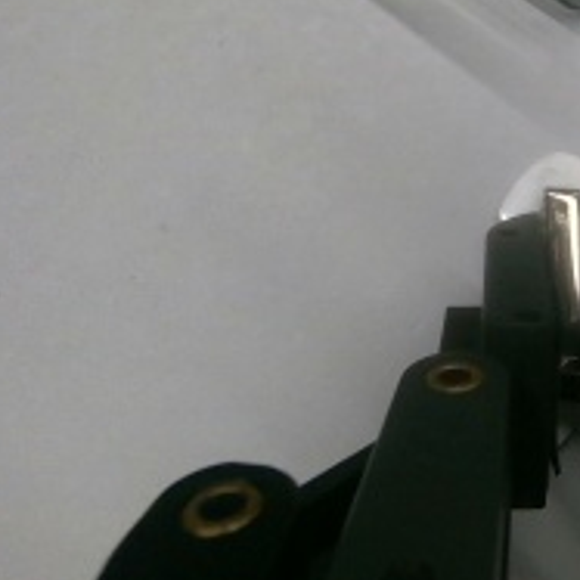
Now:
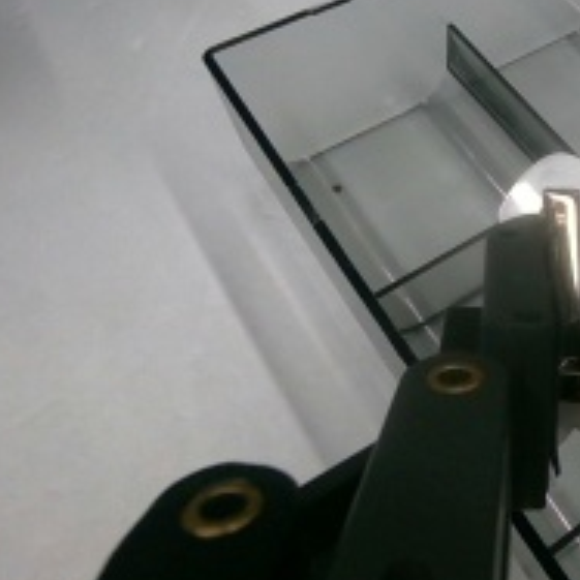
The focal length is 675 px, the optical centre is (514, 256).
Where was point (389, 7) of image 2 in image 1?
out of view
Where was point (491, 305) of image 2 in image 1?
on the gripper
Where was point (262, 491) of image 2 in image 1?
on the gripper
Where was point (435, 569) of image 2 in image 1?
on the gripper
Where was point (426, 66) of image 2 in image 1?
out of view
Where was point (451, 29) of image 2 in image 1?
out of view
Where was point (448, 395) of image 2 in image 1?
on the gripper
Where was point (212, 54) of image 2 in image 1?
out of view
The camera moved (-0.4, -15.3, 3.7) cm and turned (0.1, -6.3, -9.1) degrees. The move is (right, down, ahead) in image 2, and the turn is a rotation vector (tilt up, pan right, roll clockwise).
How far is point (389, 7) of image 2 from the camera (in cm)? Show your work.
Match in image 1: out of view, so can't triangulate
Estimated depth ≈ 15.8 cm
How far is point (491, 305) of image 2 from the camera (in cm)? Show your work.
Match in image 1: it moves with the camera, so can't triangulate
Estimated depth ≈ 8.1 cm
